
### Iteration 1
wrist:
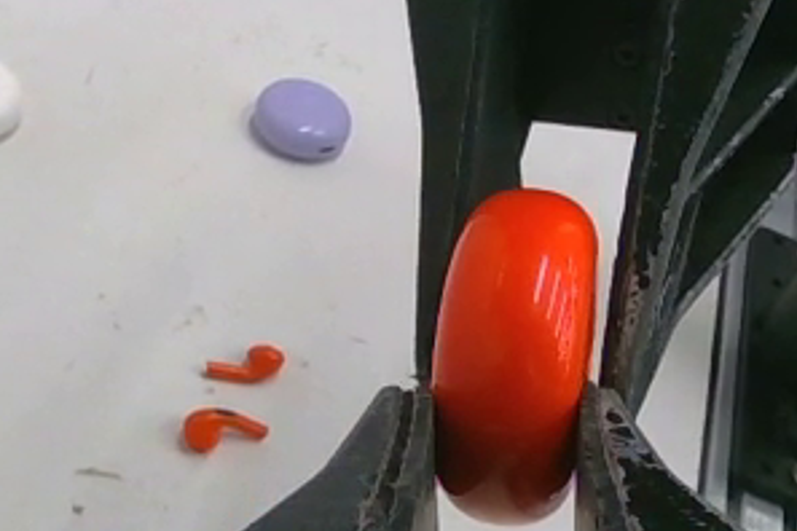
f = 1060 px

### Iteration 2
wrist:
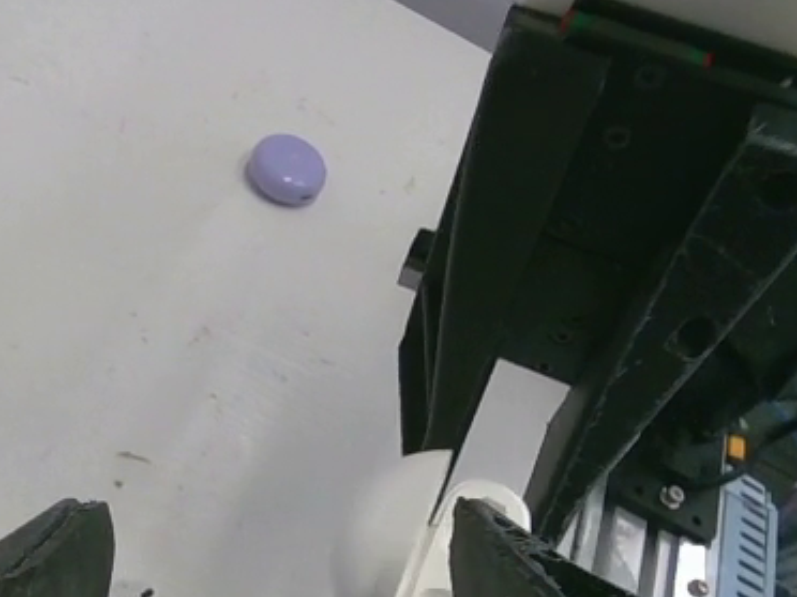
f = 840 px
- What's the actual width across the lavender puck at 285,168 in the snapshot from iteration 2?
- The real-world width of the lavender puck at 285,168 in the snapshot from iteration 2 is close to 5.1 cm.
